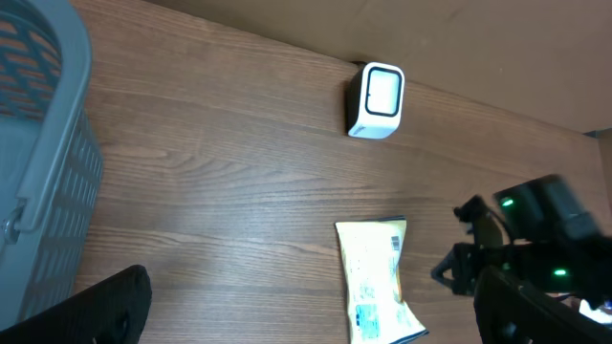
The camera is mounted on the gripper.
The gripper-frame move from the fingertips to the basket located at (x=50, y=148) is 162mm left, 1mm up and 110mm forward.
